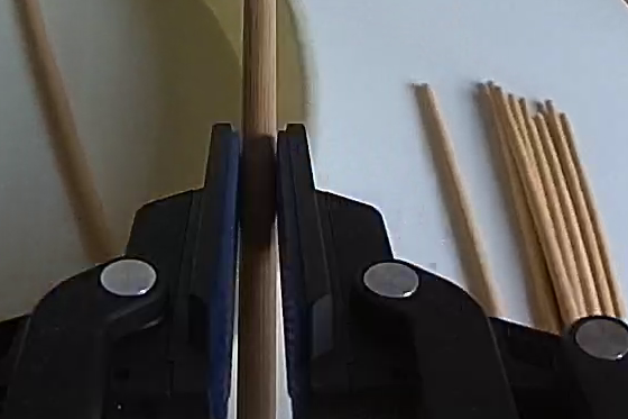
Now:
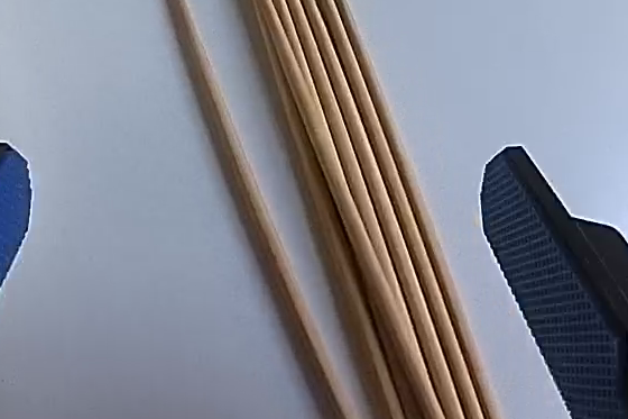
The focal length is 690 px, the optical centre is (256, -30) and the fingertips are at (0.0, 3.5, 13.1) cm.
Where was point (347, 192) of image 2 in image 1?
[573, 311]
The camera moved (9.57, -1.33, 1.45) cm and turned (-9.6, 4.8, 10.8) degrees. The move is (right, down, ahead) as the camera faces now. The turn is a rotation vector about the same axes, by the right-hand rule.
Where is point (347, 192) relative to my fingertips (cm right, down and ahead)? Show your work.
In image 1: (573, 311)
Lens distortion: too large to triangulate
Depth: about 25.6 cm
Right of the camera: about 3.5 cm
Down from the camera: about 8.6 cm
Offset = (right, down, depth) - fingertips = (3.5, 8.6, 25.6) - (0.0, 3.5, 13.1) = (3.5, 5.1, 12.5) cm
Between the fingers? no
